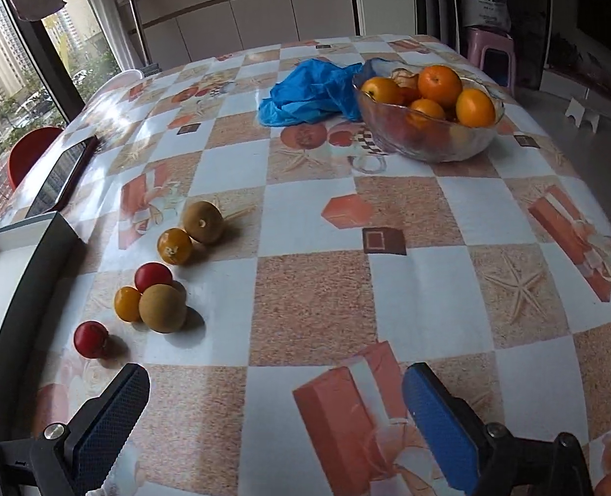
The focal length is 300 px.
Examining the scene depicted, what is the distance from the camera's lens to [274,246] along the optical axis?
0.602 feet

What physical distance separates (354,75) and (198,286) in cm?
20.8

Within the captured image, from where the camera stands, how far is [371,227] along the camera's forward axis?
184 mm

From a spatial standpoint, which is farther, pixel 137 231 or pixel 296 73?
pixel 296 73

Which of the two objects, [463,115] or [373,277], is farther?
[463,115]

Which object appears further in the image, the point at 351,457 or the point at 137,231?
the point at 137,231

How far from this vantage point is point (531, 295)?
0.144 m

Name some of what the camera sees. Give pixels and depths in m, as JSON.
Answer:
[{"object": "crumpled blue bag", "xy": [307, 92], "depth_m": 0.260}]

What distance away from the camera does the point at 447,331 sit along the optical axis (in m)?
0.139

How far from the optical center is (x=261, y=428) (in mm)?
119

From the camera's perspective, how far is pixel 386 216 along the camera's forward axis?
189mm

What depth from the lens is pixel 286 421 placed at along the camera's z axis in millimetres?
121

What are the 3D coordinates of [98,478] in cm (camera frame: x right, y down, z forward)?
(-5.6, 6.2, 5.0)

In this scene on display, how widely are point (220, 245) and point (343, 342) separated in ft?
0.327

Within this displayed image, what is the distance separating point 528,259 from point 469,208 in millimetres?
55

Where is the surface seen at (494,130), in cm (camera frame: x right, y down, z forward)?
(14.3, -9.2, 18.3)

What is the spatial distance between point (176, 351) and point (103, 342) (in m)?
0.047

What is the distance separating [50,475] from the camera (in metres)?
0.034
